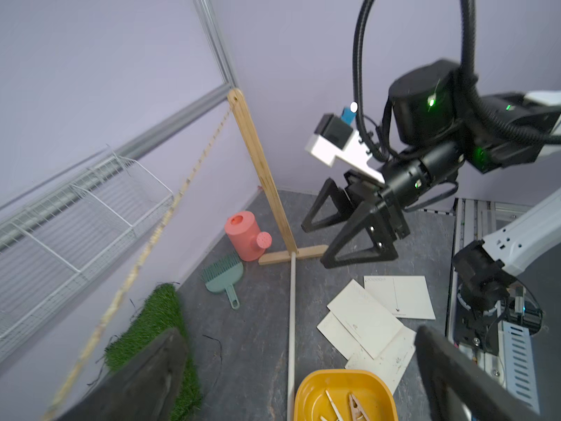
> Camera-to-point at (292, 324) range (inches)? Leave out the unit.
21.9
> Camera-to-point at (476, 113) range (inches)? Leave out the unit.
8.0
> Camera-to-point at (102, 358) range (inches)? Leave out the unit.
25.4
